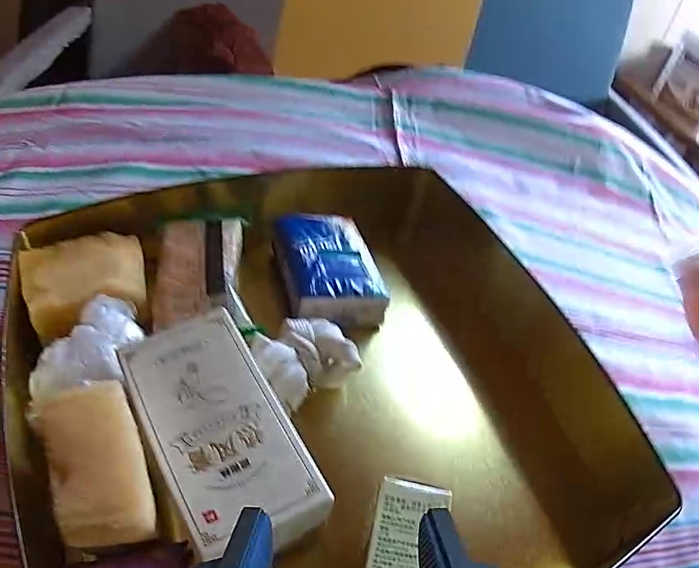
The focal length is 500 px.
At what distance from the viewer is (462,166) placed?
481 millimetres

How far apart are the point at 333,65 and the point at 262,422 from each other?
0.92 m

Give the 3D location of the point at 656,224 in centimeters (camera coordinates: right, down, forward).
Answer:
(37.8, -9.2, 54.5)

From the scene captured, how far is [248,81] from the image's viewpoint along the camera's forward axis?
0.50 metres

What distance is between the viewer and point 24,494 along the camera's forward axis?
148 millimetres

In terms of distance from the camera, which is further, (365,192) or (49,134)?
(49,134)

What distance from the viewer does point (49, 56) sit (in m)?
0.66

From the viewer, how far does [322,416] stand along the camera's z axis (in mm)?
250

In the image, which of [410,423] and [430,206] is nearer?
[410,423]

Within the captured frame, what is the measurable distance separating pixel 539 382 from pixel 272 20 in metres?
0.87

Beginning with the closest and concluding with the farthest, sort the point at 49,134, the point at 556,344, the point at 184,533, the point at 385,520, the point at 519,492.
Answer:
the point at 184,533 → the point at 385,520 → the point at 519,492 → the point at 556,344 → the point at 49,134

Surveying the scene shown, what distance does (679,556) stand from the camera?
0.22 m

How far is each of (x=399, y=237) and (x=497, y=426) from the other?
159 millimetres

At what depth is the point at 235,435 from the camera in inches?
6.82

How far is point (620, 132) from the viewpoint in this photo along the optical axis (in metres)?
0.59

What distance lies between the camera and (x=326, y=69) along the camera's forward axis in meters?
0.96

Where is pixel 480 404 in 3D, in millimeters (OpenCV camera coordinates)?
(75, 67, 274)

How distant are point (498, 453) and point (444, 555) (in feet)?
0.58

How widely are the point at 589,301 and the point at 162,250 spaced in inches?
12.70

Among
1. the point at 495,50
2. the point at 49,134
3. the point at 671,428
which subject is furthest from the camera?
the point at 495,50

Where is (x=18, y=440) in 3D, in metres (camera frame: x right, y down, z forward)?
(-0.134, 0.056, 0.163)

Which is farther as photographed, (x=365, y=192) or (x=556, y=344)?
(x=365, y=192)
